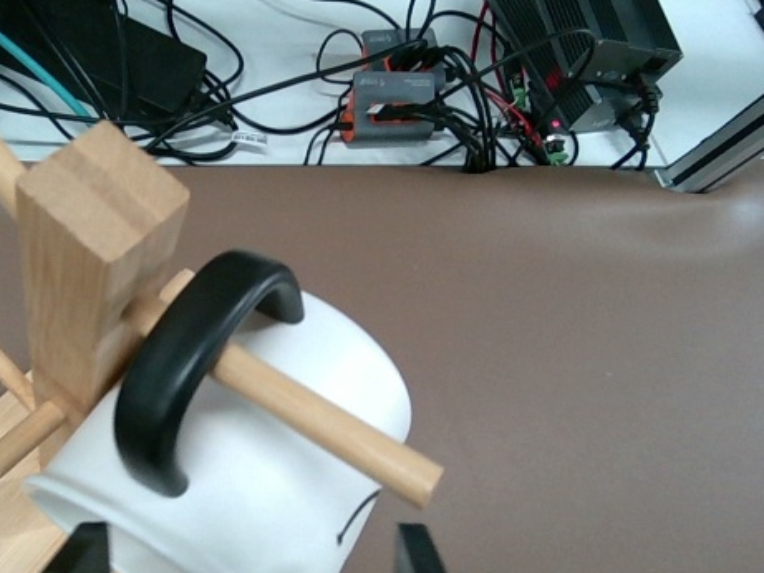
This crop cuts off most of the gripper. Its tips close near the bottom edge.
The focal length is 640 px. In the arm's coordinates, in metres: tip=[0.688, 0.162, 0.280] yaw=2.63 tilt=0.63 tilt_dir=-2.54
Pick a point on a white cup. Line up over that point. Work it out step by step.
White cup: pixel (244, 552)
Spot straight below the gripper: (251, 569)
Gap right in the image ≈ -0.004 m
Gap up in the image ≈ 0.003 m
Image right, in the arm's axes = (cos(yaw), sin(yaw)) = (cos(2.63), sin(2.63)) = (-0.872, 0.490)
Image up, in the arm's axes = (-sin(yaw), cos(yaw)) = (-0.490, -0.872)
Move = gap right * image right + gap up * image up = -0.004 * (-0.872, 0.490) + 0.003 * (-0.490, -0.872) = (0.002, -0.005) m
Goal = tip + move = (0.688, 0.162) + (0.002, -0.005) = (0.690, 0.157) m
Length of the move = sqrt(0.002^2 + (-0.005)^2) = 0.005 m
Lined up before the move (within 0.02 m)? 0.005 < 0.02, so yes
